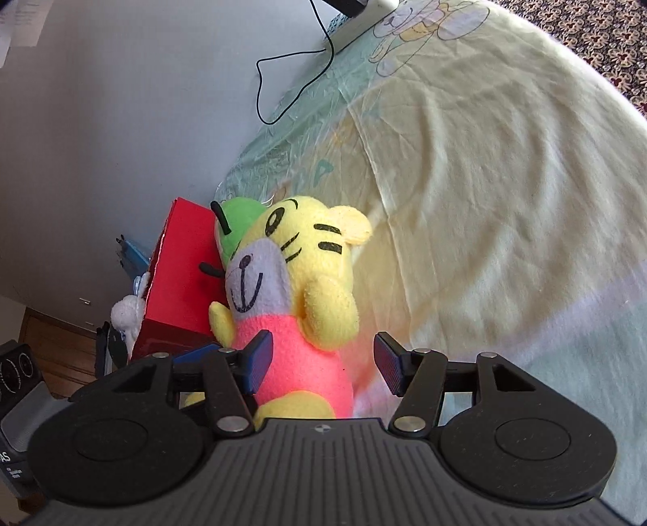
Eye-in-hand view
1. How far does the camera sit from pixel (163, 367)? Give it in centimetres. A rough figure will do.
~8 centimetres
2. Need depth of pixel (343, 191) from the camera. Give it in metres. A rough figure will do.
~0.28 metres
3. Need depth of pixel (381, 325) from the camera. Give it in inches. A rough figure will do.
~8 inches
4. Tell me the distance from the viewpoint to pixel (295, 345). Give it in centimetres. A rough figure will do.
~17 centimetres
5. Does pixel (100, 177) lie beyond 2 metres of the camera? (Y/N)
N
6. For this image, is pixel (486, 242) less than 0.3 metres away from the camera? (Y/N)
Y
